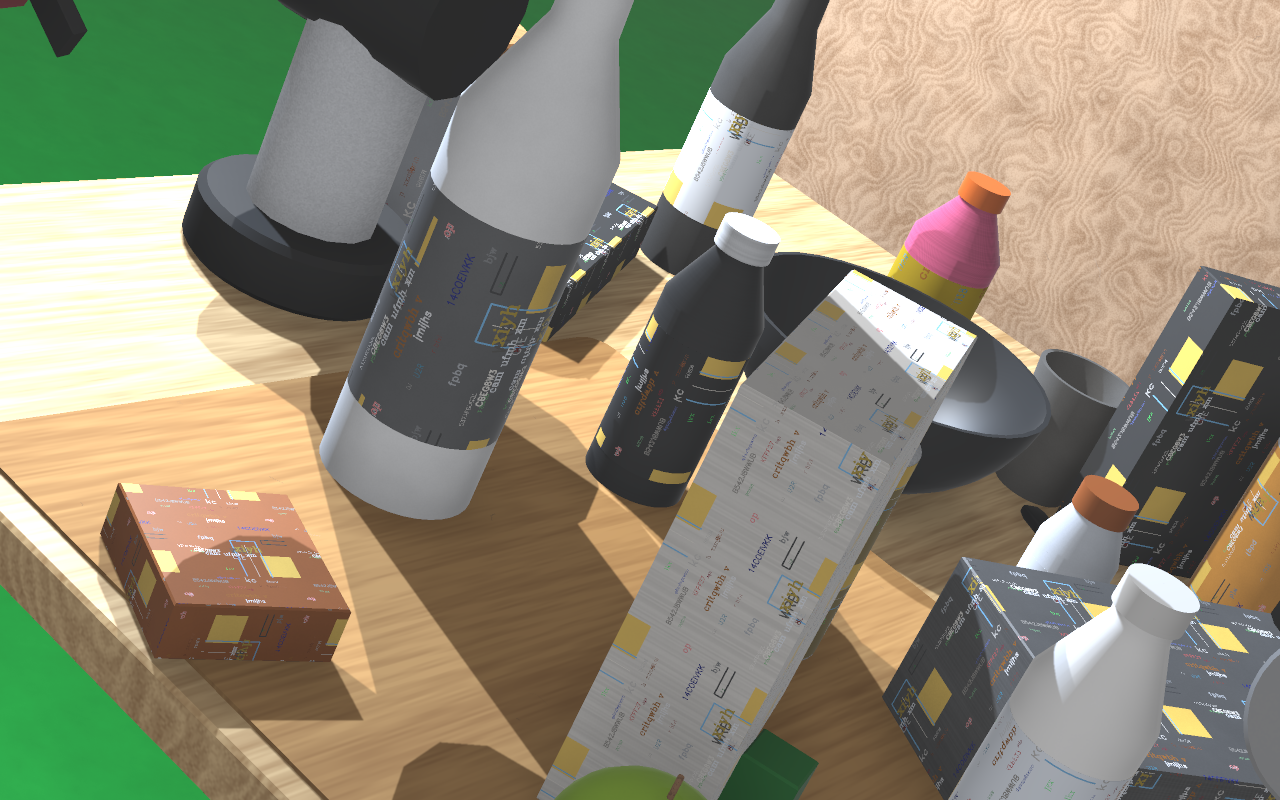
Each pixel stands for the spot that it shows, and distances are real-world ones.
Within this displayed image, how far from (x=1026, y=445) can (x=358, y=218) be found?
15.30 inches

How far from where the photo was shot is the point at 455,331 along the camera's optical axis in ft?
3.08

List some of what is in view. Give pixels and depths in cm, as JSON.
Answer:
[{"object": "bottle", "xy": [1087, 701], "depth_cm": 80.4}]

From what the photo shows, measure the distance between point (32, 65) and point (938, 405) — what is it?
248.6 centimetres

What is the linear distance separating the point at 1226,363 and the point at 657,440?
0.35m

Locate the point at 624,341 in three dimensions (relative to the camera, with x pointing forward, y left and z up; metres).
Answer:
(1.256, 0.009, 0.034)

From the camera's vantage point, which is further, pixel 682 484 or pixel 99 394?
pixel 682 484

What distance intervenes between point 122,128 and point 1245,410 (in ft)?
7.06

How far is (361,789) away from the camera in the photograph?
31.59 inches

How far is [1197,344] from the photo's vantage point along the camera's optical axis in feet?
3.94

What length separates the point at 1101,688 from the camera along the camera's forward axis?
80.3 centimetres

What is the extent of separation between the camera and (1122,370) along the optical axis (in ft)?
4.89

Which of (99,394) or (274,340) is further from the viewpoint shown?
(274,340)

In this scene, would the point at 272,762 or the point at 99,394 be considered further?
the point at 99,394

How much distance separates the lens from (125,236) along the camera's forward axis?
1113 millimetres

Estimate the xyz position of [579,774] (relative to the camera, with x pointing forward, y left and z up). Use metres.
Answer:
(0.831, 0.024, -0.146)

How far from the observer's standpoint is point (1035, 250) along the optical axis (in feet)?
4.98

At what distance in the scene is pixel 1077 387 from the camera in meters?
1.32
